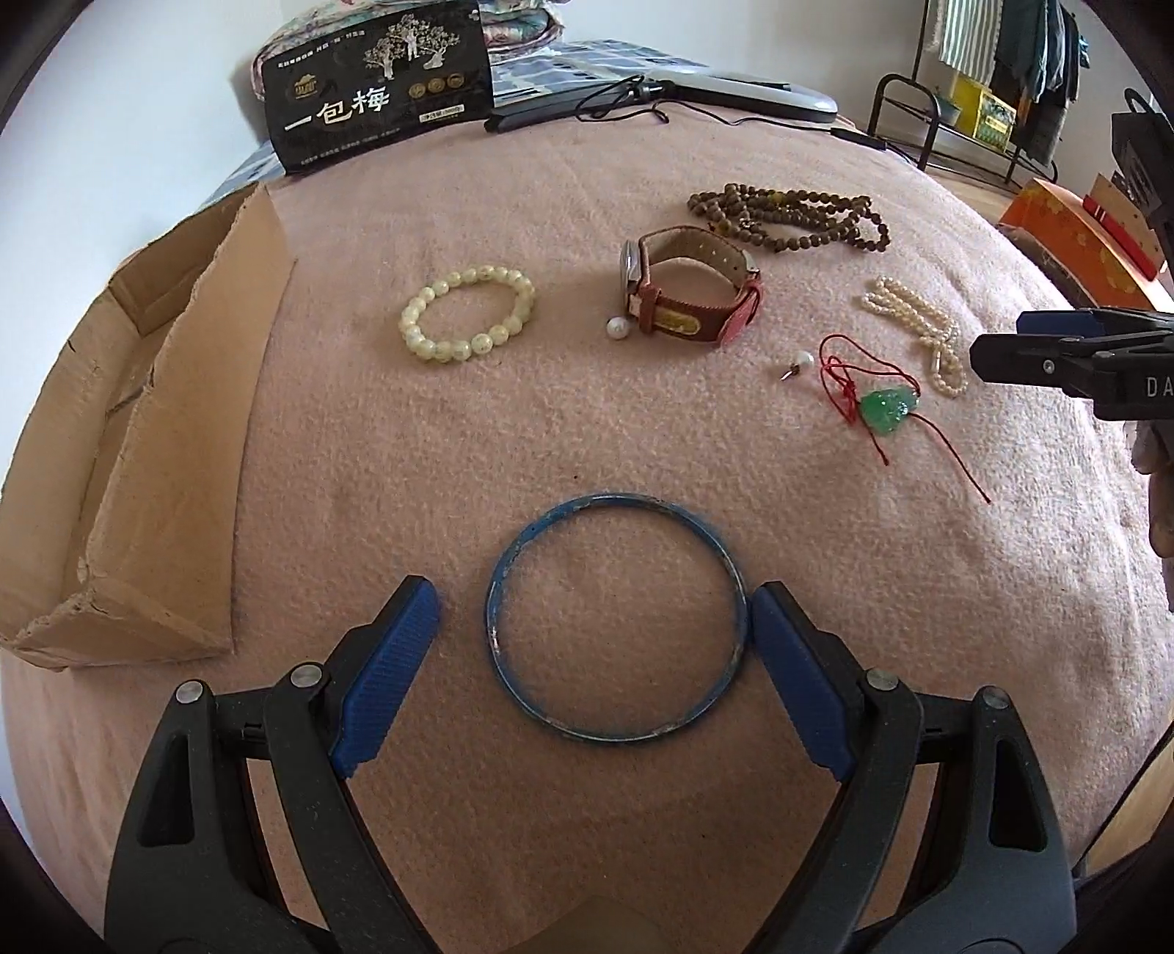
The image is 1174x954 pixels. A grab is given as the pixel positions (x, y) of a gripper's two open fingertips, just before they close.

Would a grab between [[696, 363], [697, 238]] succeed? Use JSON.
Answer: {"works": true}

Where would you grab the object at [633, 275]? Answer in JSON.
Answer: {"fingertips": [[595, 276], [780, 306]]}

